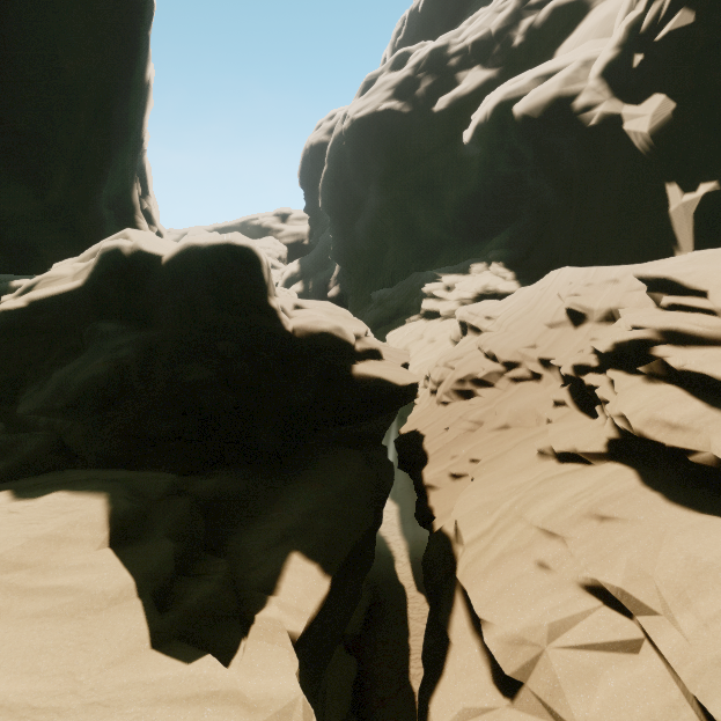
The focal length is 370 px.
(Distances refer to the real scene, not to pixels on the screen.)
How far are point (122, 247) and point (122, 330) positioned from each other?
193 cm

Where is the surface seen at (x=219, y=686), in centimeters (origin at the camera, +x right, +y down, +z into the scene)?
(-142, 328, 374)

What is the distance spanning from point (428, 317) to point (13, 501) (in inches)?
1009

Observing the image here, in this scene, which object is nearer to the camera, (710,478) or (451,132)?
(710,478)

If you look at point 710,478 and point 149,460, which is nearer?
point 710,478

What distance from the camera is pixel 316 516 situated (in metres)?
7.61

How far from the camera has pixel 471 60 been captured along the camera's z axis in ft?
129

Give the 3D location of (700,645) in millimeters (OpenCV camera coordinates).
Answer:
(3820, 3193, 4166)

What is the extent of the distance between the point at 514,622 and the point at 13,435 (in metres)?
10.3

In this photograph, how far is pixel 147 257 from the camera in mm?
8513

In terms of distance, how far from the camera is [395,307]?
3590cm

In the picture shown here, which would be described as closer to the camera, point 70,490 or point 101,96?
point 70,490

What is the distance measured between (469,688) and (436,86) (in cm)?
5036

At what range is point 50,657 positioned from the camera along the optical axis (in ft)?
12.5

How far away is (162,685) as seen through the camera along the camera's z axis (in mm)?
3644

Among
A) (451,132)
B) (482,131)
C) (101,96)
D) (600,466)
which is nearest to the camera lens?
(600,466)

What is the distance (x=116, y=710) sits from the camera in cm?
339

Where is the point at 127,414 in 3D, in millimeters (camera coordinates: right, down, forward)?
(-4899, 1141, 7821)

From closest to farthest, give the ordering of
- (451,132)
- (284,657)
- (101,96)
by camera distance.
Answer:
(284,657), (101,96), (451,132)

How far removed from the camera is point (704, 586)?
4.57 metres

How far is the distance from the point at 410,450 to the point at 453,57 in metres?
47.4

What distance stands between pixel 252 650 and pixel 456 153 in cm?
4090

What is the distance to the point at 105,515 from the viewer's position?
5.51 m
